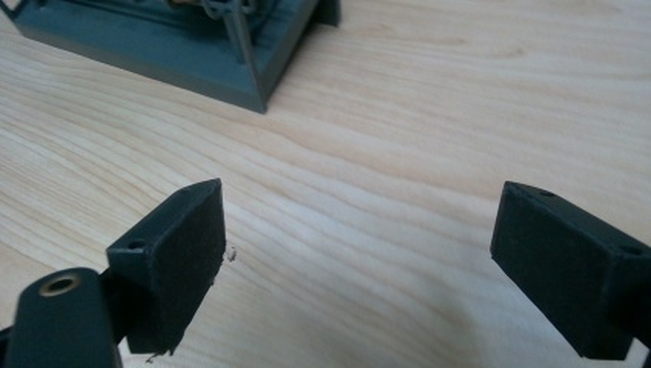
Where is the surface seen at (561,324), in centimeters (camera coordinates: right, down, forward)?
(5.0, 3.0, 7.0)

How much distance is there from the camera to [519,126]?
158 mm

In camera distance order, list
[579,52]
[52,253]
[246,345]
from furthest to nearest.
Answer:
[579,52]
[52,253]
[246,345]

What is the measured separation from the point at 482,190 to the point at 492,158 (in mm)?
19

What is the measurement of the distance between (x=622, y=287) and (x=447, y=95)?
132mm

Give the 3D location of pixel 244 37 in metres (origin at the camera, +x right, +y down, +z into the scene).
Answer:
(-0.037, -0.068, 0.154)

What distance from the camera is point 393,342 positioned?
110mm

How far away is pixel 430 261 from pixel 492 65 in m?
0.125

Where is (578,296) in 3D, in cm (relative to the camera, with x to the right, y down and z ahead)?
(5.0, 2.2, 6.6)

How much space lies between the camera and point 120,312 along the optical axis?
60 millimetres

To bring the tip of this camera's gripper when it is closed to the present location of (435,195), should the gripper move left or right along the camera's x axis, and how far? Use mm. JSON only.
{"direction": "right", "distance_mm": 38}

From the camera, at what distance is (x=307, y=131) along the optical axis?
0.169 metres

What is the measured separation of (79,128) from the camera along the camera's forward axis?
188 mm

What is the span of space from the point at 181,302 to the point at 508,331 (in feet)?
0.332

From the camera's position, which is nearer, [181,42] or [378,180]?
[378,180]

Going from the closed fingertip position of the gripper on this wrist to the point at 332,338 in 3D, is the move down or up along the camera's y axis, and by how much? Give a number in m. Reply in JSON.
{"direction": "down", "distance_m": 0.046}

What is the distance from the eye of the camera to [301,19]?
183mm

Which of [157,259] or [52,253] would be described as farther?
[52,253]

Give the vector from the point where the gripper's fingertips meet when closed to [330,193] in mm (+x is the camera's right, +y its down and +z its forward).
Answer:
(-6, -2, 34)

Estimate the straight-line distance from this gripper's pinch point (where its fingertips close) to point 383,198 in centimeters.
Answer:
3.4

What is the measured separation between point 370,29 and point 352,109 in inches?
3.04

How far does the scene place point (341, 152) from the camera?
159 millimetres

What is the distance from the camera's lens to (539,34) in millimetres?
198

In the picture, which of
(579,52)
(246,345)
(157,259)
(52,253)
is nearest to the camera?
(157,259)

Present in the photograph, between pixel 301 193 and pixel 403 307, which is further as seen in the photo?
pixel 301 193

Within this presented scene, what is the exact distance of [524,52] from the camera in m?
0.189

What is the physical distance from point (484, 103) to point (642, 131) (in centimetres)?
6.7
